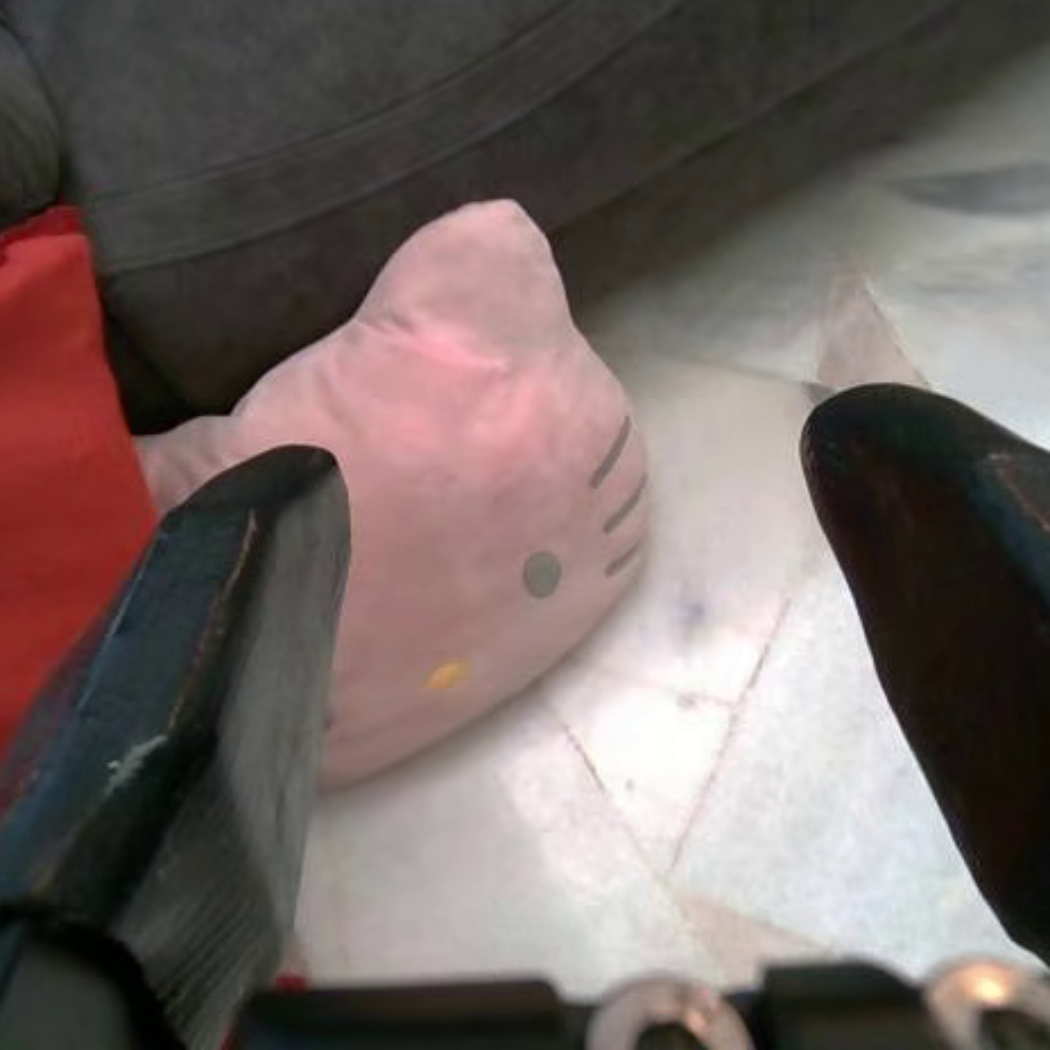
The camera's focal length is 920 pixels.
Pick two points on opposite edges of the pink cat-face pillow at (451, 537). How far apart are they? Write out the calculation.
Actual size ≈ 30.0 cm
Opposite edges: (328, 335), (537, 677)
Size in pixels = √((537 - 328)² + (677 - 335)²) = 401 px
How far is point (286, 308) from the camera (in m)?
0.587
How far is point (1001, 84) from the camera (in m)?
0.948
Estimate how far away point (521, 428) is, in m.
0.610
